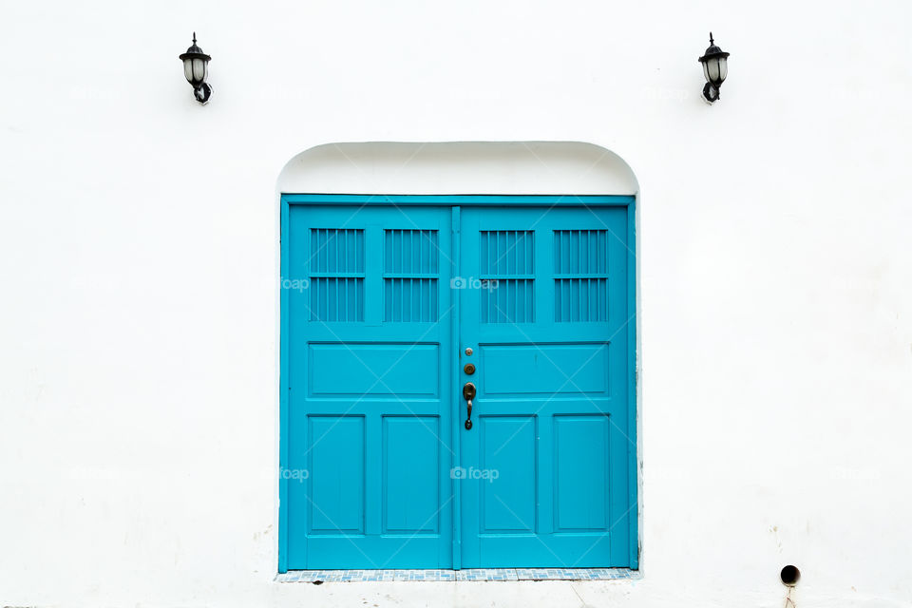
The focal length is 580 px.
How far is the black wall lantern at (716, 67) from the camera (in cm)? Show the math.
Endpoints: (712, 33), (705, 98)
Actual size: about 31.5 cm
Size in the image = sqrt((712 - 705)^2 + (98 - 33)^2) = 65 px
Depth = focal length * actual size / size in the image = 580 * 31.5 / 65 = 281.1 cm
